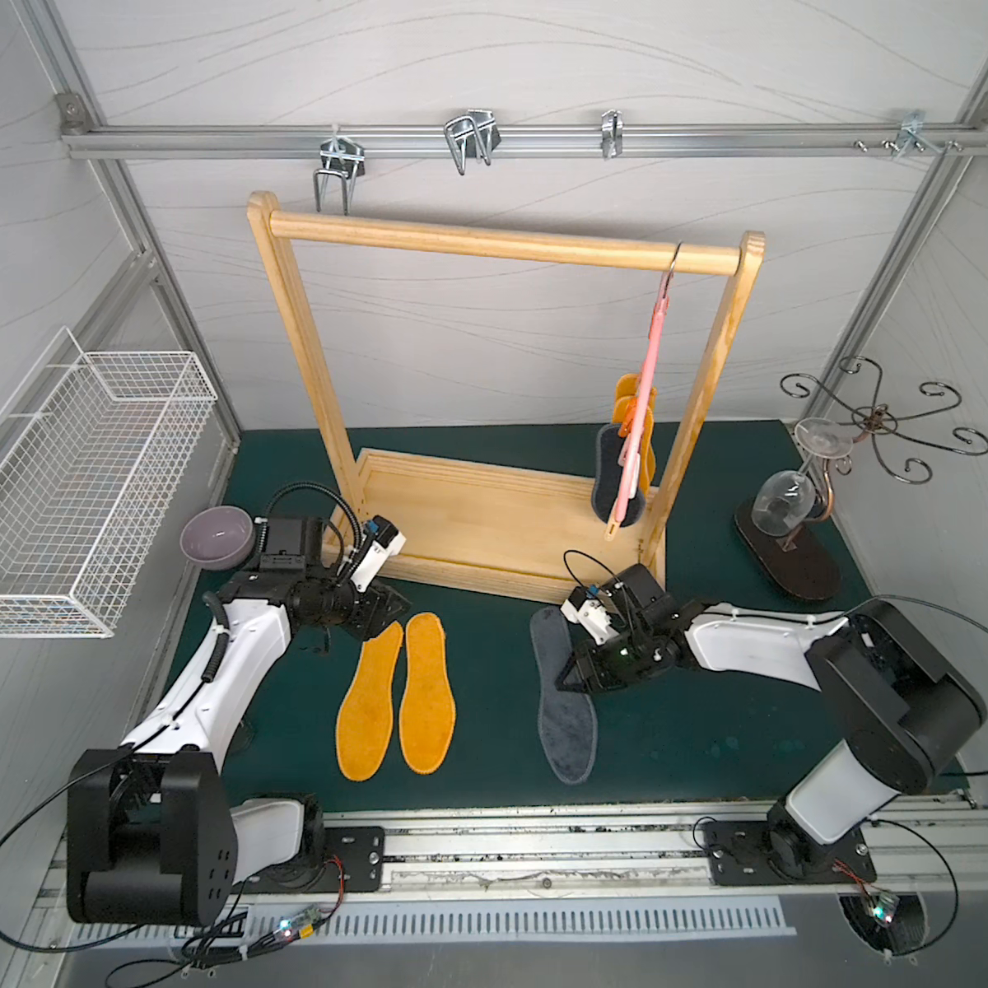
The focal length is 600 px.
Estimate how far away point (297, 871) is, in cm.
68.9
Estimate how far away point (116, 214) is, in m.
0.89
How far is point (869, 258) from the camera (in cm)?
99.2
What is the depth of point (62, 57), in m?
0.74
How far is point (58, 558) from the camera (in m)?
0.67
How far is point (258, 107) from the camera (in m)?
0.81
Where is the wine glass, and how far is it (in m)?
(783, 505), 0.870 m
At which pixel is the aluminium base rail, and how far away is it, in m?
(596, 858), 0.766 m
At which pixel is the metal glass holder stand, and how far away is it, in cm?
(804, 562), 102.6 cm
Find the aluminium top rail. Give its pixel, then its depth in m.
(87, 133), 0.785 m
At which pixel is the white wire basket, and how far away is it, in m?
(94, 490), 0.726 m
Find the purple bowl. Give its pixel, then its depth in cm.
(215, 538), 102.5 cm
